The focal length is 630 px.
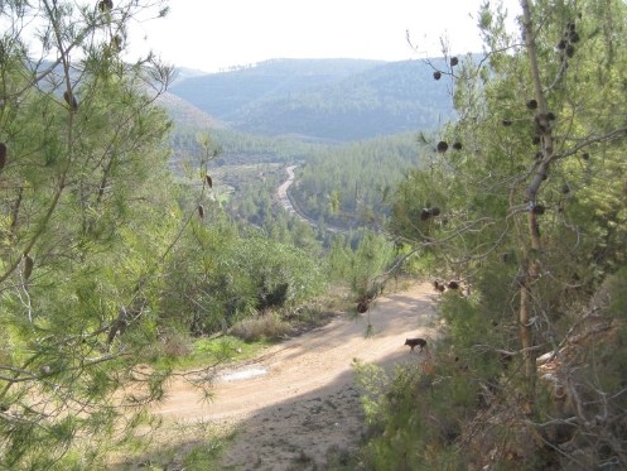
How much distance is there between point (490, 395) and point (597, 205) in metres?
1.85

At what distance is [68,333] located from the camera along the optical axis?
10.9ft

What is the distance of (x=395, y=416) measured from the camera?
5267mm

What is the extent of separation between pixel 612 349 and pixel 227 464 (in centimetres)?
486

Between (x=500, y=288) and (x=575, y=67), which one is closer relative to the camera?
(x=500, y=288)

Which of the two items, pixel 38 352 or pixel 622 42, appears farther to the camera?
pixel 622 42

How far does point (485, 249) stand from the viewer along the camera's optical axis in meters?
4.31

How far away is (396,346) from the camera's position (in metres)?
11.4

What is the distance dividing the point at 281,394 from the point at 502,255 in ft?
21.5

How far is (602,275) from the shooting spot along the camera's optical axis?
4.96m

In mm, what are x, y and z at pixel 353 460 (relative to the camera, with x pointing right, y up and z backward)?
(423, -2366, -6634)

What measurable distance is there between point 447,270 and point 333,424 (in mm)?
4339

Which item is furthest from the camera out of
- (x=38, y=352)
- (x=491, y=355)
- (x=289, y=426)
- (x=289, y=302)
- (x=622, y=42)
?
(x=289, y=302)

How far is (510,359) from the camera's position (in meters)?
4.02

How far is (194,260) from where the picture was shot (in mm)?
3701

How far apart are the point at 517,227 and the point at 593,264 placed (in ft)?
5.05

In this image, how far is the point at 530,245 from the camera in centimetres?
398

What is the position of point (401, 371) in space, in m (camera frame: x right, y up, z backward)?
(0.85, -1.31, -6.06)

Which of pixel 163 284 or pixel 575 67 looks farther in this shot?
pixel 575 67

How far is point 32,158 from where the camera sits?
2.94m

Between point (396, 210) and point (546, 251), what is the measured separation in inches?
36.4

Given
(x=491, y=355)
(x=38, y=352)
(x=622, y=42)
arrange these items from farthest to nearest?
(x=622, y=42) > (x=491, y=355) > (x=38, y=352)

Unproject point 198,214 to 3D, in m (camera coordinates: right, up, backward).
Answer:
(-0.70, 0.13, -3.79)
